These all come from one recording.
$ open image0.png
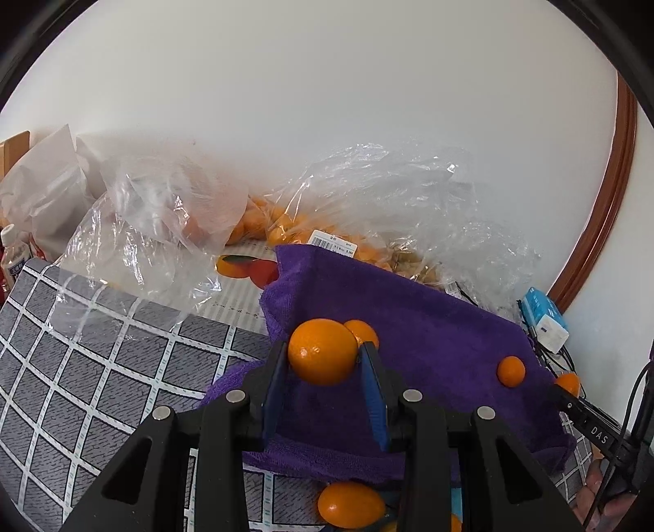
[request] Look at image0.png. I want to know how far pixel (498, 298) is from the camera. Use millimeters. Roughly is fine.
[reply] 368
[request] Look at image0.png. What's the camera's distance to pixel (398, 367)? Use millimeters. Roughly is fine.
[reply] 211
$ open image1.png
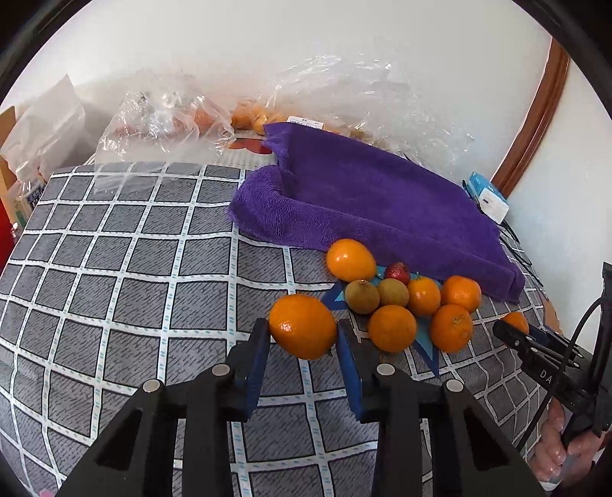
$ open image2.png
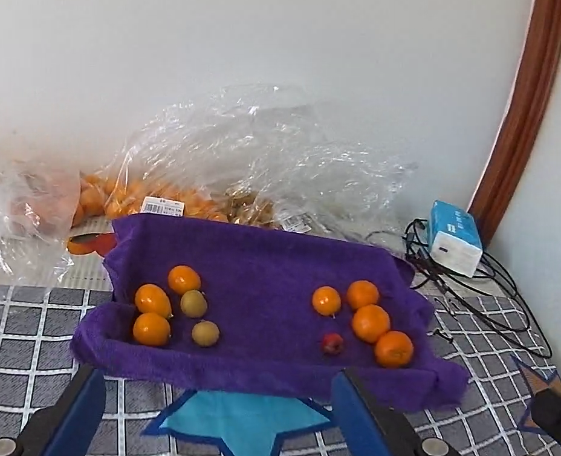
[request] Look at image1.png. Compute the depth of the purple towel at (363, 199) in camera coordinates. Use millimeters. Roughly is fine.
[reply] 262
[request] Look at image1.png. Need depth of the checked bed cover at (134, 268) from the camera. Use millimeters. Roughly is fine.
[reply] 137
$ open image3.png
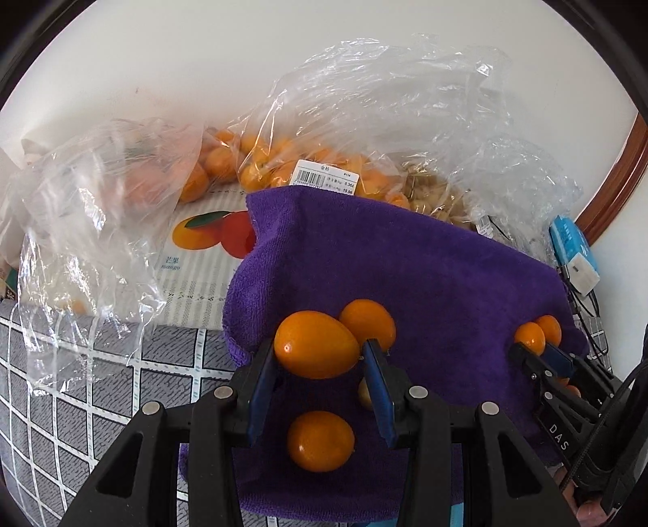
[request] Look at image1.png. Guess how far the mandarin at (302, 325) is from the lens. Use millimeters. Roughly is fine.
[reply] 104
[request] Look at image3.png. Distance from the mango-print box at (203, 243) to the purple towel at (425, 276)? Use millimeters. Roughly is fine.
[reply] 184
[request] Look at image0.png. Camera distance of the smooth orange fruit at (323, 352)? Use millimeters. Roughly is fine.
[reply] 102
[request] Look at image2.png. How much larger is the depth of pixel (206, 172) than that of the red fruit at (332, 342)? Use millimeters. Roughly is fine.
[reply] 156
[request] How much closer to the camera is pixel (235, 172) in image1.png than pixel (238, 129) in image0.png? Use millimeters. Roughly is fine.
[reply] 76
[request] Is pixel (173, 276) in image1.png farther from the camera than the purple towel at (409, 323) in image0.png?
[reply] no
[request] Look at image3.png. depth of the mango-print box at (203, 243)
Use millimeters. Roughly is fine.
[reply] 183
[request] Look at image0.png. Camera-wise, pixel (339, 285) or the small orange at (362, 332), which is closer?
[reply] small orange at (362, 332)
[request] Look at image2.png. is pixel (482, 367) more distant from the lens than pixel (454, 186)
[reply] no
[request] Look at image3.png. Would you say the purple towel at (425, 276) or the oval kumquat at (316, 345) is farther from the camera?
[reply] purple towel
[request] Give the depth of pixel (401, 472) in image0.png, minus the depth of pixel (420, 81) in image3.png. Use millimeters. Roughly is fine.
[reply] -63
